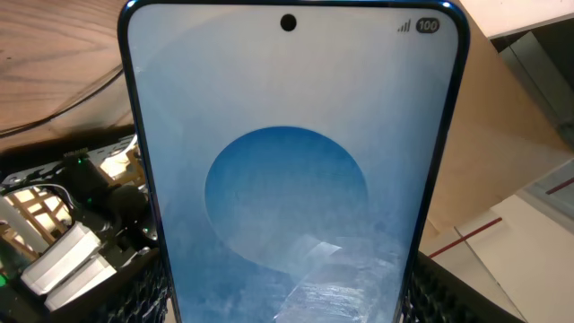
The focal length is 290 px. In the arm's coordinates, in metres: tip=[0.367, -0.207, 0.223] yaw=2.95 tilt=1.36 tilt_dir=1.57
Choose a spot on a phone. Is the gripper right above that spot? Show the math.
Phone: pixel (293, 92)
Going straight down, the gripper lands at: (286, 264)
Error right in the image ≈ 0.036 m
Error up in the image ≈ 0.018 m
Image right, in the arm's axes = (cos(yaw), sin(yaw)) = (cos(2.95), sin(2.95)) = (-0.982, 0.190)
Image up, in the arm's axes = (-sin(yaw), cos(yaw)) = (-0.190, -0.982)
Move = error right · image right + error up · image up = 0.036 · (-0.982, 0.190) + 0.018 · (-0.190, -0.982) = (-0.039, -0.011) m
Target = tip + move = (0.367, -0.207) + (-0.039, -0.011) = (0.328, -0.218) m
Length of the move = √((-0.039)² + (-0.011)²) = 0.041 m
Lined up (within 0.02 m)? 0.041 ≥ 0.02, so no
